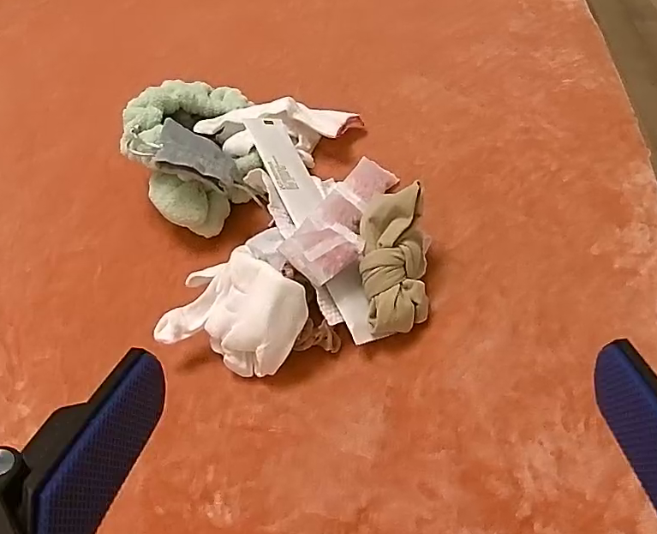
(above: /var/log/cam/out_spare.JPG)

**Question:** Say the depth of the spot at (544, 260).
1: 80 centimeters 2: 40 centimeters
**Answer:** 2

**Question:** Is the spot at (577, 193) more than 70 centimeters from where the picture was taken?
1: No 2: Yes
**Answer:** 1

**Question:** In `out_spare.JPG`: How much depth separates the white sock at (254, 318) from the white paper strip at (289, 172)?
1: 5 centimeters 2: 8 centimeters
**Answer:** 2

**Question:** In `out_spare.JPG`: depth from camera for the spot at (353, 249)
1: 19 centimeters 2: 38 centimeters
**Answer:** 2

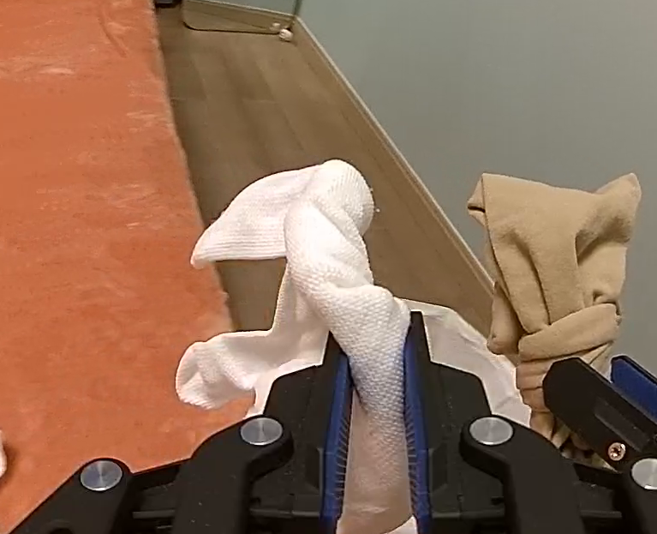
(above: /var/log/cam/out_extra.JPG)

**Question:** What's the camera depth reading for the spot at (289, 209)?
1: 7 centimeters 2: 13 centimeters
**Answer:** 2

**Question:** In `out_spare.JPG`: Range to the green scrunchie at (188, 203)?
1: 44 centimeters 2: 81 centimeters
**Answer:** 1

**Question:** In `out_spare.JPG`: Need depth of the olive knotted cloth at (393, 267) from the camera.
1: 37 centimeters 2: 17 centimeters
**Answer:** 1

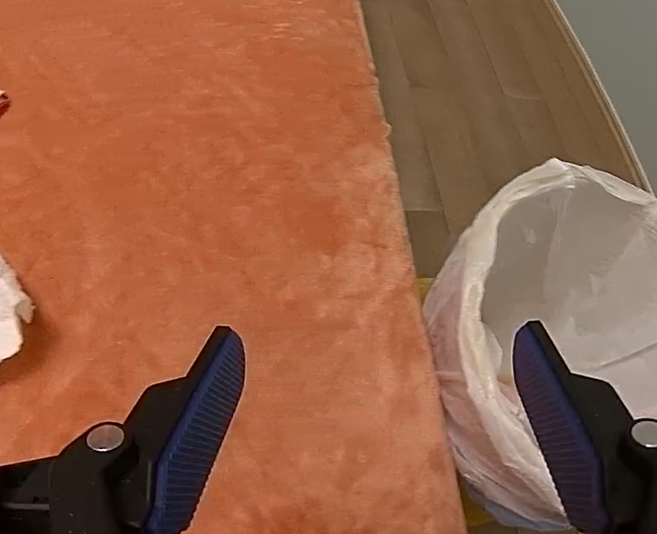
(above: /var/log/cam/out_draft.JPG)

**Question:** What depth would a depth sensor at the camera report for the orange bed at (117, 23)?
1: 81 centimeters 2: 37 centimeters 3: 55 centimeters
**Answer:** 2

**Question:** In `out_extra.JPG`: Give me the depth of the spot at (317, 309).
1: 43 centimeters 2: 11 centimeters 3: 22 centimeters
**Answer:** 2

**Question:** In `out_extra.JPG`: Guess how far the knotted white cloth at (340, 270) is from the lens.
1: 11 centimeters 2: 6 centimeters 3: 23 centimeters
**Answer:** 1

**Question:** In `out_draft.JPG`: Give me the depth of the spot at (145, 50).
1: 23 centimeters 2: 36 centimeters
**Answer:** 2

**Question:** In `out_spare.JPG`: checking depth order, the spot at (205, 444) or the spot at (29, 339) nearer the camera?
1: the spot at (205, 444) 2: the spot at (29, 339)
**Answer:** 1

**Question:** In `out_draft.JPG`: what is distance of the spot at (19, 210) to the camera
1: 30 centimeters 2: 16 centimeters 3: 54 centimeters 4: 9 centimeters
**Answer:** 1

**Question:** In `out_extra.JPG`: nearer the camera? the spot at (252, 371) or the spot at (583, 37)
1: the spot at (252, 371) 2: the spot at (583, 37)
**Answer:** 1

